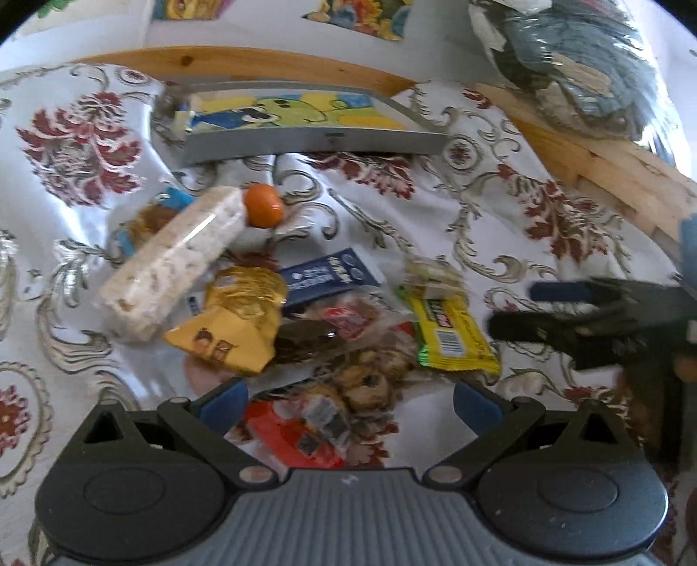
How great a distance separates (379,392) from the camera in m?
0.169

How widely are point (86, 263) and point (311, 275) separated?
173 mm

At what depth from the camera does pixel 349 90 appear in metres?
0.533

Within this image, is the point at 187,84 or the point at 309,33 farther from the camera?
the point at 309,33

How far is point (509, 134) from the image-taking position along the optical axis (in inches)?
16.20

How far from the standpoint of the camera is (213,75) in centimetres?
41.0

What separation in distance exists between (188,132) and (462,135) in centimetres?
38.8

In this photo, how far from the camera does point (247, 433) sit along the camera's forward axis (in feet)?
0.481

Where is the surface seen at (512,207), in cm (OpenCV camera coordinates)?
(21.0, -12.4, 37.1)

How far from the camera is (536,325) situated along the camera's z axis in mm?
155

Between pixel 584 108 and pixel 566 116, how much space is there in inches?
1.95

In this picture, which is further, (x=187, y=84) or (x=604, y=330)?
(x=187, y=84)

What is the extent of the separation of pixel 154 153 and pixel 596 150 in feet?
2.347

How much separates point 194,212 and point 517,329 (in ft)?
0.728

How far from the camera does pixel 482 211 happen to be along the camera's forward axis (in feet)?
1.255

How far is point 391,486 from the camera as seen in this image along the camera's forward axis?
5.5cm

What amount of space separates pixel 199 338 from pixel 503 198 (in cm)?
39.2

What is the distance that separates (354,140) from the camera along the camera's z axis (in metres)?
0.360

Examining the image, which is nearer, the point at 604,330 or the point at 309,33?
the point at 604,330

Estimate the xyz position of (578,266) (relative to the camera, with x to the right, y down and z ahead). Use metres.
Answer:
(0.265, -0.042, 0.307)

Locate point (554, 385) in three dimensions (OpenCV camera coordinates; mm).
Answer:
(169, 70, 223)

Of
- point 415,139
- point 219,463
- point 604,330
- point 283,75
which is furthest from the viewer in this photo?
point 283,75

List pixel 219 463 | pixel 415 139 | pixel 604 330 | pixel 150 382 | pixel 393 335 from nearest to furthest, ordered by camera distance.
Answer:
pixel 219 463
pixel 604 330
pixel 150 382
pixel 393 335
pixel 415 139
